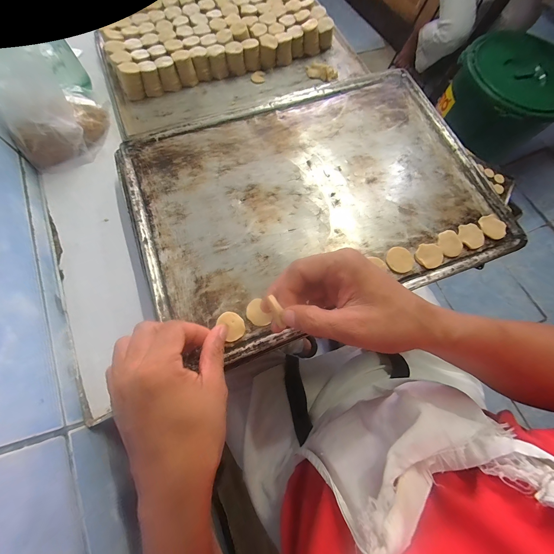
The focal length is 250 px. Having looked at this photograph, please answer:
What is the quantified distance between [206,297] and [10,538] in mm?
230

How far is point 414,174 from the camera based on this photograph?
337mm

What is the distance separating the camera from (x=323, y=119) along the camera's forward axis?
368 mm

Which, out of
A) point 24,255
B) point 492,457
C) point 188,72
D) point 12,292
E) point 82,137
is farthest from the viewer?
point 188,72

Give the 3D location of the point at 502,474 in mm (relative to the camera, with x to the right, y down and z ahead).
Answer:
(161, 141, 178)

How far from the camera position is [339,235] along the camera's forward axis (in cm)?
30.3

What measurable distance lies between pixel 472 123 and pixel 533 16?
2.464 ft

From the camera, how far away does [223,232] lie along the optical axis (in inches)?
12.17

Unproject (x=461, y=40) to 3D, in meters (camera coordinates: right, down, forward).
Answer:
(0.901, -1.156, 1.215)

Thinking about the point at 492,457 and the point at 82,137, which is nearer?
the point at 492,457

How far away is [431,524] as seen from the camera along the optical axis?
18.5cm

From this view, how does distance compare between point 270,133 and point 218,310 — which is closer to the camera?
point 218,310

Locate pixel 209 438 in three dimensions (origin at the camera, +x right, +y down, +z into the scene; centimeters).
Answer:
(-4.9, 11.8, 18.2)

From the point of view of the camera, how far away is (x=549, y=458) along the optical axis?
0.170 metres

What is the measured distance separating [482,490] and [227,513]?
20.23 inches

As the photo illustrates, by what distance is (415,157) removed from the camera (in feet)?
1.136

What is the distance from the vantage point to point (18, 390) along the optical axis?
0.767 feet

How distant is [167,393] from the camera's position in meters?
0.176

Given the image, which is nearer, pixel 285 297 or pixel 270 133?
pixel 285 297

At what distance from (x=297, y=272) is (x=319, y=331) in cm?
5.3

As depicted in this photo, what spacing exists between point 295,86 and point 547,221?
5.980 feet

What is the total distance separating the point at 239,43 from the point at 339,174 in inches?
13.36

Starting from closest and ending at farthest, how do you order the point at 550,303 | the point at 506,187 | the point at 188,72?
1. the point at 188,72
2. the point at 506,187
3. the point at 550,303
